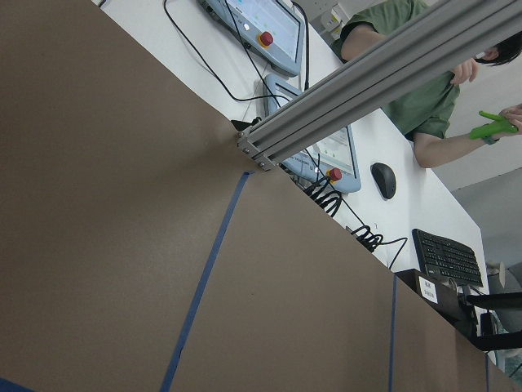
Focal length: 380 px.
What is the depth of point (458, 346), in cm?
84.8
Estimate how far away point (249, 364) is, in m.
0.45
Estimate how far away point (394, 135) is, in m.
1.28
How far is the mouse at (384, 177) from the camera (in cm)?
106.8
